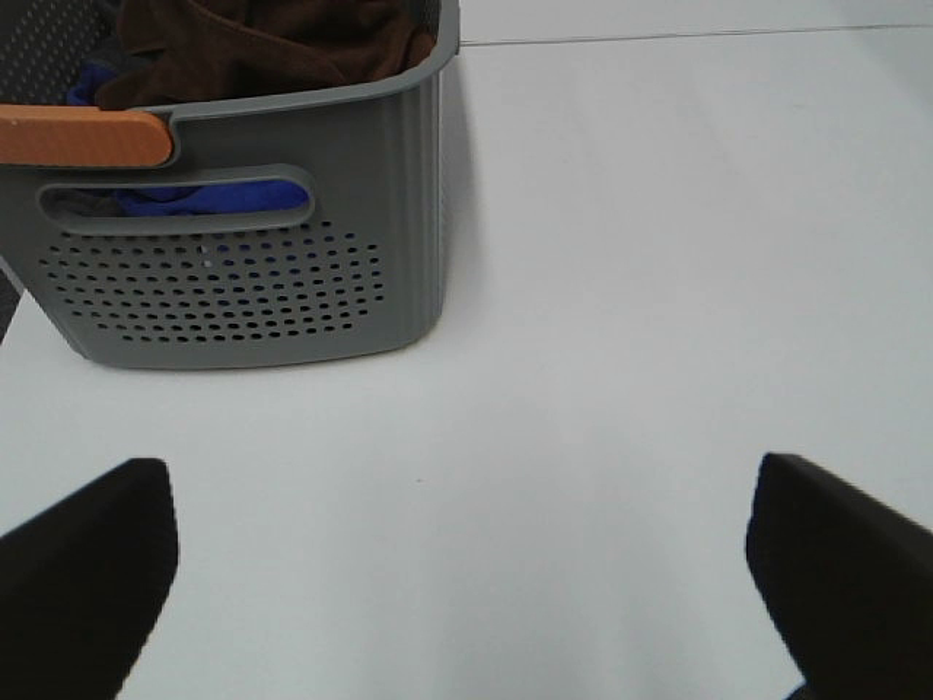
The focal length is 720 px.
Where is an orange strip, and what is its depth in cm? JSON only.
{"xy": [80, 139], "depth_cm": 28.6}
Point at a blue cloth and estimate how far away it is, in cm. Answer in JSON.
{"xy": [220, 197], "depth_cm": 33.8}
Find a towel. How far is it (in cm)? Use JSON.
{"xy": [264, 44], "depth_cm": 42.8}
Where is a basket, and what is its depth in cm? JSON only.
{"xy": [250, 279], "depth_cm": 37.0}
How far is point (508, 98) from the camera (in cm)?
63.2
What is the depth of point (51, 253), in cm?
35.0
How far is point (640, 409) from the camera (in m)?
0.420
